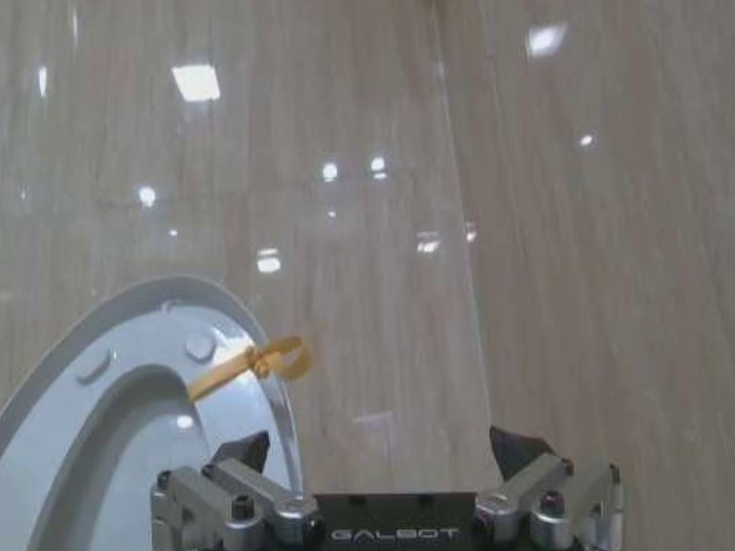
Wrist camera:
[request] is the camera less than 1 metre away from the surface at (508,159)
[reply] Yes.
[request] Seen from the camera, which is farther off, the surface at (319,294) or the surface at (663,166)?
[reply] The surface at (319,294).
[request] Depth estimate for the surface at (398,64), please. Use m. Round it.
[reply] 0.93 metres.
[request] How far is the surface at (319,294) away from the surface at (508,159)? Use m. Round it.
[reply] 0.37 metres.
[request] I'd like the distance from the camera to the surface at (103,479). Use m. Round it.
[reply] 0.52 metres.
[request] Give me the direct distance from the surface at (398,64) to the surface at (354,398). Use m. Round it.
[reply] 0.50 metres.
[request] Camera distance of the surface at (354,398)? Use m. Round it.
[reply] 0.77 metres.
